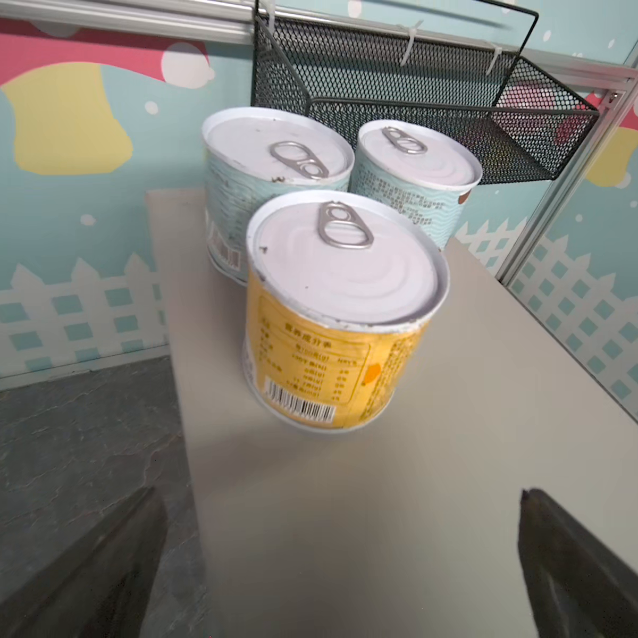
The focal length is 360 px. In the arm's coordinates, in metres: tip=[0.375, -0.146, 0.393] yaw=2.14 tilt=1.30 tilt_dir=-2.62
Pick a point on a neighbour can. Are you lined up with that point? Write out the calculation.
Neighbour can: pixel (417, 171)
Going straight down, the gripper lands at: (314, 555)
Error right in the image: about 0.041 m
Error up in the image: about 0.154 m
Image right, in the arm's axes = (cos(yaw), sin(yaw)) = (cos(2.14), sin(2.14)) = (-0.539, 0.842)
Image up, in the arm's axes = (-sin(yaw), cos(yaw)) = (-0.842, -0.539)
Move = error right * image right + error up * image up = 0.041 * (-0.539, 0.842) + 0.154 * (-0.842, -0.539) = (-0.152, -0.048) m
Goal = tip + move = (0.375, -0.146) + (-0.152, -0.048) = (0.223, -0.194) m
Length of the move = sqrt((-0.152)^2 + (-0.048)^2) = 0.159 m
Lined up (within 0.02 m)? 0.159 >= 0.02, so no
